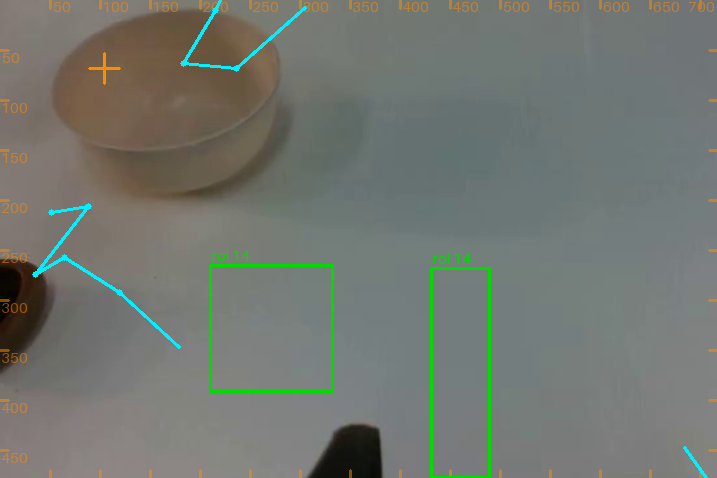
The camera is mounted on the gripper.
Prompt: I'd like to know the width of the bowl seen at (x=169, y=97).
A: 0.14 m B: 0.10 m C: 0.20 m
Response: A

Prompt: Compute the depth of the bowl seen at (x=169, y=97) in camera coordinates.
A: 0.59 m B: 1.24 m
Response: A

